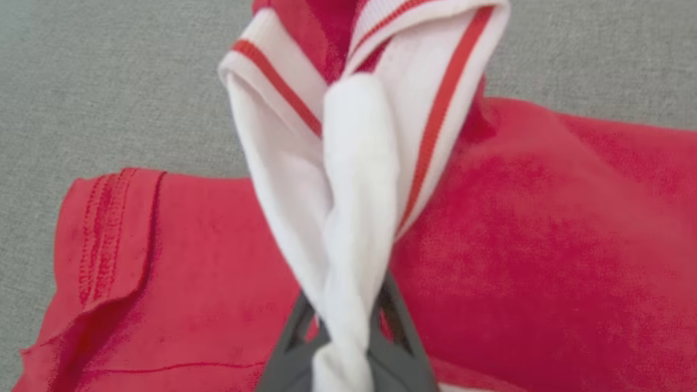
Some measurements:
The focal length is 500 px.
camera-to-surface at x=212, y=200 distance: 18 cm
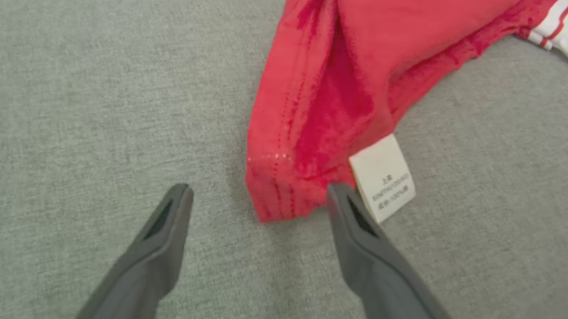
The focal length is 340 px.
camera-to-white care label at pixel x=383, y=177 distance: 15 cm
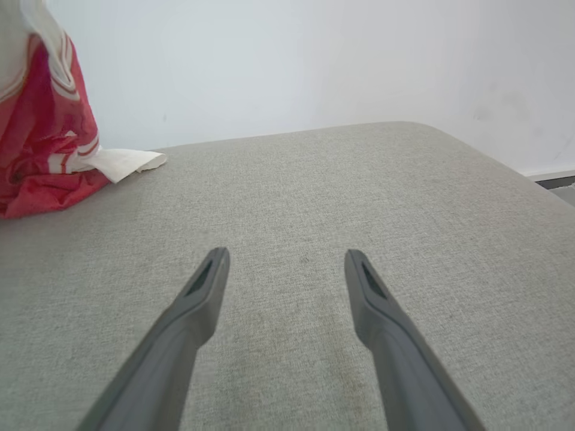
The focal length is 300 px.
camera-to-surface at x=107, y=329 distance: 18 cm
